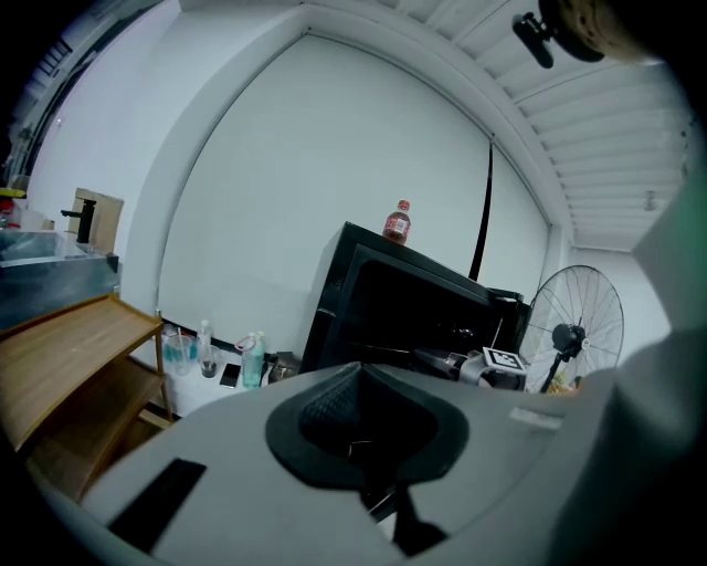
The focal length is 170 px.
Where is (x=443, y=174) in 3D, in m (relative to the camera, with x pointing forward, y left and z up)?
(0.860, -0.545, 0.675)

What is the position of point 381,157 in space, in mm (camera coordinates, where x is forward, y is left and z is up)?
(733, -132, 642)

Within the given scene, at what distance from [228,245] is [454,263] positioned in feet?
3.966

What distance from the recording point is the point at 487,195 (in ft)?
3.328

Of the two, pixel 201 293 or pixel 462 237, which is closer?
pixel 201 293

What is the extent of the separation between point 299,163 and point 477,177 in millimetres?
1242

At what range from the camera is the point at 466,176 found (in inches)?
36.45

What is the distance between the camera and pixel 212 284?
0.583 meters

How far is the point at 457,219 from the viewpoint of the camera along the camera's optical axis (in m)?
0.928

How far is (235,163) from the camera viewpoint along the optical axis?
21.37 inches

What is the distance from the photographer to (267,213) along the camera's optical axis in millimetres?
621

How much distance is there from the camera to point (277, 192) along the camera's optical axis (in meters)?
0.621

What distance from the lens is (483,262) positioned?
103.5cm

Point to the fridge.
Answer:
(409, 299)

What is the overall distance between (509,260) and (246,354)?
1.972m

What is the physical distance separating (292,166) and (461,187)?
40.67 inches

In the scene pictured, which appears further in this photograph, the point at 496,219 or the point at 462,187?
the point at 496,219

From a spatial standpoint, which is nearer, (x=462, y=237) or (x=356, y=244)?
(x=356, y=244)
